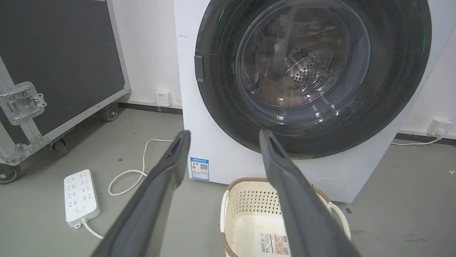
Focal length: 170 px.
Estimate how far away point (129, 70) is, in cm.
114.3
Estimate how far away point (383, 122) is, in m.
0.397
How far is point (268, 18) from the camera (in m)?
0.396
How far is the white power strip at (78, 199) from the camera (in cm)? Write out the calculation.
Physical size ≈ 10.6 cm
Opposite edges: (65, 203), (96, 195)
Size in pixels = √((96 − 65)² + (203 − 195)²) = 32 px
Distance from the camera = focal length × physical size / size in pixels = 170 × 10.6 / 32 = 56.3 cm
